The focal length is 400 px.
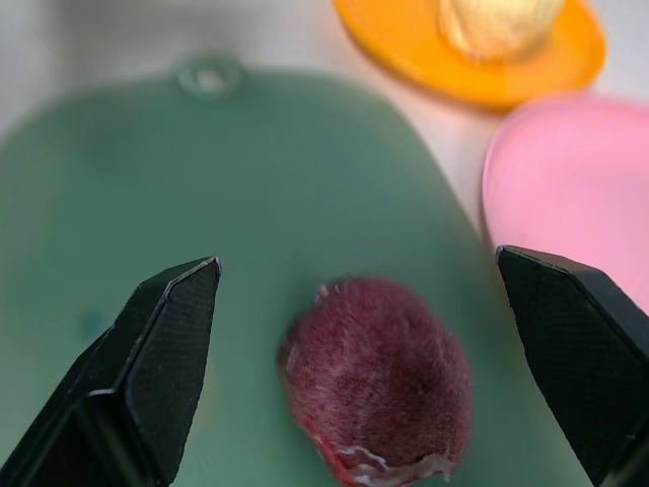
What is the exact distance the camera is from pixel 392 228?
19.3cm

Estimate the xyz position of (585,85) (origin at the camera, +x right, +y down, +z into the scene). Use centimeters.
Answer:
(18.4, -10.9, 27.5)

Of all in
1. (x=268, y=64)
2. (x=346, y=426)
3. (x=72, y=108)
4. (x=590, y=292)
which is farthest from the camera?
(x=268, y=64)

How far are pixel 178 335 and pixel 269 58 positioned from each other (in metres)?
0.217

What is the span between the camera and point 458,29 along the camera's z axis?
0.862ft

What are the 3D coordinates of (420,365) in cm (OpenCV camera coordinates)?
(2.9, 3.5, 11.6)

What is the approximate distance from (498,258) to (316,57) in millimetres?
203

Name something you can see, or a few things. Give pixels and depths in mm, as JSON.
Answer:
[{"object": "dark red ball", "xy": [381, 371], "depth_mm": 113}]

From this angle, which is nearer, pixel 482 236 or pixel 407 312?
pixel 407 312

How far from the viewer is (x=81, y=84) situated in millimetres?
207

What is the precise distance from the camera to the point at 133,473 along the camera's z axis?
60 mm

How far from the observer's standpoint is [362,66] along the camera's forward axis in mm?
258

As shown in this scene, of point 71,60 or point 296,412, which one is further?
point 71,60

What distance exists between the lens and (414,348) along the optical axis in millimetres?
118

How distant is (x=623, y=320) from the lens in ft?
0.207

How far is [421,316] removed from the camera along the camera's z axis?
12.6 cm

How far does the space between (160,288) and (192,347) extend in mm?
14

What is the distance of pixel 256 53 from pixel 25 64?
124 mm
